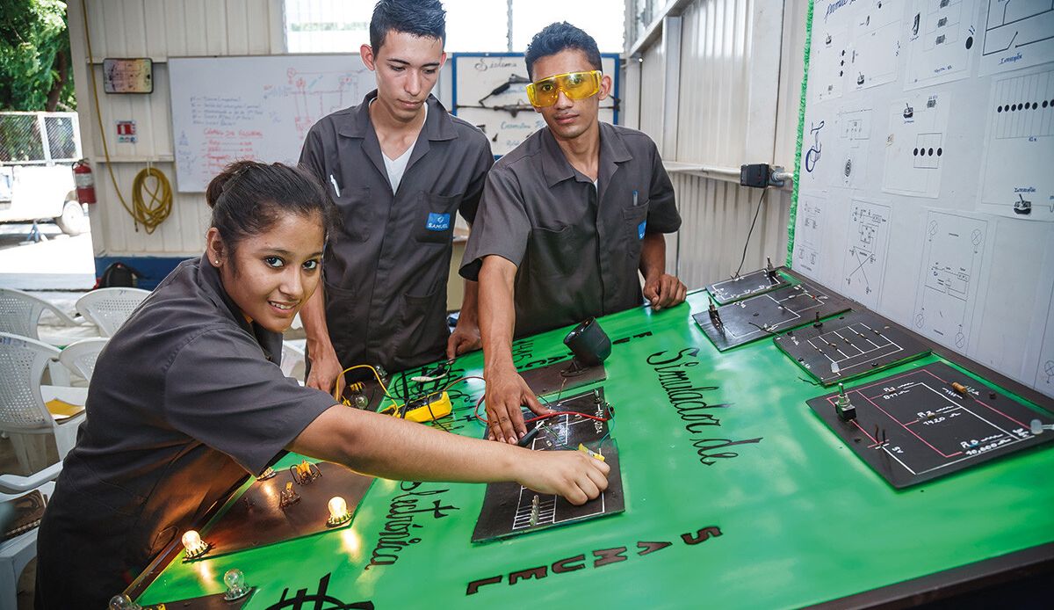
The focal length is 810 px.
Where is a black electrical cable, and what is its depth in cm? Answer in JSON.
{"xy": [750, 232], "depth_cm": 194.2}
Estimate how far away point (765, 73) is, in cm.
172.3
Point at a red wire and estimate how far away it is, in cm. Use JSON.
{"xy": [539, 416], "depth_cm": 116.3}
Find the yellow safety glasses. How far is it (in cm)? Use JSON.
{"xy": [564, 84], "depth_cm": 146.4}
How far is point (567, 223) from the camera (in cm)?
158.8
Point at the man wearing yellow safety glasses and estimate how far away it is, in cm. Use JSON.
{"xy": [565, 221], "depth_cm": 158.7}
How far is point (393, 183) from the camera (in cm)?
169.6
